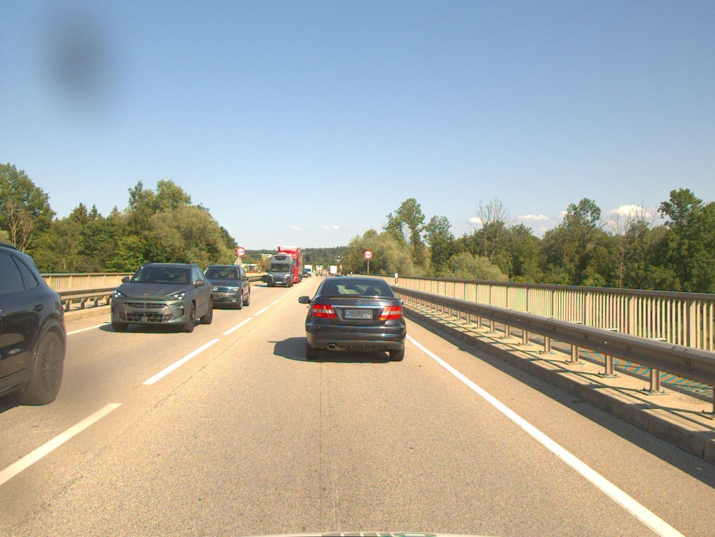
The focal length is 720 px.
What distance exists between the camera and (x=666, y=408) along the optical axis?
301 inches

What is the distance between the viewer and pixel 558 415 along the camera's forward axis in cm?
810

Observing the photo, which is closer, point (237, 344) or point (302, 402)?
point (302, 402)

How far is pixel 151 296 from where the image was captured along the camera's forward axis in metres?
16.5

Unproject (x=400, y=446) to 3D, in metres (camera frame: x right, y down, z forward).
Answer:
(0.38, 1.52, 6.49)

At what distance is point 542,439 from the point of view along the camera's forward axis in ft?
22.3

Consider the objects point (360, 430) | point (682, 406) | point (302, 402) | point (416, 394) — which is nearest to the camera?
point (360, 430)

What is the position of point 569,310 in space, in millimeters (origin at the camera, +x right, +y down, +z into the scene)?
(4288, 811, 14699)

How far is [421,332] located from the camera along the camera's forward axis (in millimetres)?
19273

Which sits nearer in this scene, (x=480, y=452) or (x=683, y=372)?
(x=480, y=452)

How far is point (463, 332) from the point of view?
56.9 feet

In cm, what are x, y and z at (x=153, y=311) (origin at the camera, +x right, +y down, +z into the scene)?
(-470, 93, 1648)

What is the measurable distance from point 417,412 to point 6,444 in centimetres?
418

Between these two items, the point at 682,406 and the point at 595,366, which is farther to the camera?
the point at 595,366

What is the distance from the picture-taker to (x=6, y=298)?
704 centimetres

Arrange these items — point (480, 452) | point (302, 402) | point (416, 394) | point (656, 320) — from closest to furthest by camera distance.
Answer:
point (480, 452), point (302, 402), point (416, 394), point (656, 320)

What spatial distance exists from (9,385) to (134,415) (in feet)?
4.23

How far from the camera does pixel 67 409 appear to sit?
26.0ft

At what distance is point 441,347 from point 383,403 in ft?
23.1

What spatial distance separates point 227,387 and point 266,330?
9.76m

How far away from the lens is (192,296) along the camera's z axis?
17034mm

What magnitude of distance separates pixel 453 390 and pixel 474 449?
3.18m

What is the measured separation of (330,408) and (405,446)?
1.92m
